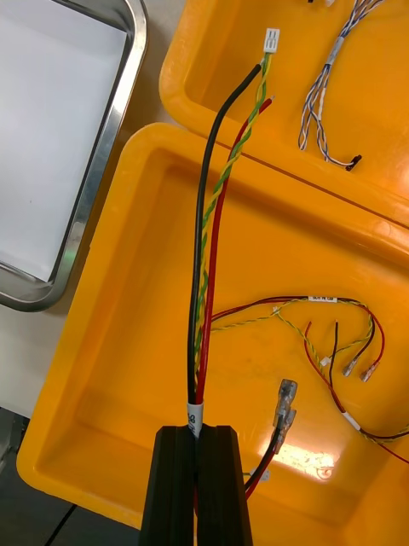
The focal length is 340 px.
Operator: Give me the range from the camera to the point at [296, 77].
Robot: 9.9 in
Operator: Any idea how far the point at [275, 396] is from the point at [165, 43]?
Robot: 12.3 in
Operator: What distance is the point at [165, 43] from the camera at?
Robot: 10.1 in
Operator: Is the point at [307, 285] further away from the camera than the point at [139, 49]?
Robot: yes
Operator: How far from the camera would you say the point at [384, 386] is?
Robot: 12.0 in
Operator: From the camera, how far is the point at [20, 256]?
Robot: 11.7 in
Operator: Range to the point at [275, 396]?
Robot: 12.4 in
